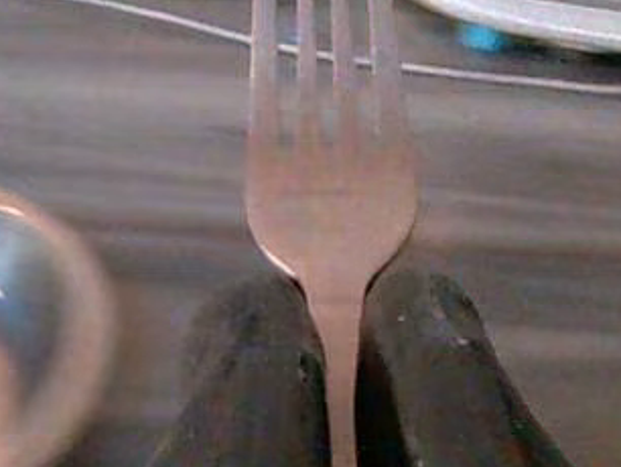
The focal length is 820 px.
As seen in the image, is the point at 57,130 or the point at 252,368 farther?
the point at 57,130

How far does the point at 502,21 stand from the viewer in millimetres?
405

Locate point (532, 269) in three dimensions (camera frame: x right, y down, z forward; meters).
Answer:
(0.070, 0.012, 0.264)

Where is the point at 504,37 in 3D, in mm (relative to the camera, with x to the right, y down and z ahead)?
(111, -112, 483)

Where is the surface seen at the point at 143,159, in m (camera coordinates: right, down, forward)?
(-0.062, -0.027, 0.301)

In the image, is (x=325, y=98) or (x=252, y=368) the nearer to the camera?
(x=252, y=368)

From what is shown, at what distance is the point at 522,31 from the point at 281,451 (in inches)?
14.74

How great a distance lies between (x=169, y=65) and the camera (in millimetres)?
390

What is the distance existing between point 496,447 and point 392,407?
1.0 centimetres

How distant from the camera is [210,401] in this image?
0.226ft

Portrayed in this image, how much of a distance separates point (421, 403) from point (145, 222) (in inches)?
7.93

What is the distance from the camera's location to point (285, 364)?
7.3cm

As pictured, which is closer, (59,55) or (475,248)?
(475,248)

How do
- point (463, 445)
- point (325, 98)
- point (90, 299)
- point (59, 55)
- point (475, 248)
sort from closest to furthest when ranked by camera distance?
1. point (463, 445)
2. point (325, 98)
3. point (90, 299)
4. point (475, 248)
5. point (59, 55)

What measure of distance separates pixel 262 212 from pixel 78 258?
0.092 meters

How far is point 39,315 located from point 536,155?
0.242 meters

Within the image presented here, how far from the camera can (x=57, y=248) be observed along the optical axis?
7.52 inches

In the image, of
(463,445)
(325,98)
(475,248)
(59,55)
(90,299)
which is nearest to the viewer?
(463,445)

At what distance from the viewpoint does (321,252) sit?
106mm

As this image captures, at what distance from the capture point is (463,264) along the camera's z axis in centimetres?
26.0

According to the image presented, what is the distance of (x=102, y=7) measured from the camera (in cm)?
45.7

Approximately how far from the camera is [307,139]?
0.403 ft

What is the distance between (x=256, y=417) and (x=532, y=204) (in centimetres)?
25.8
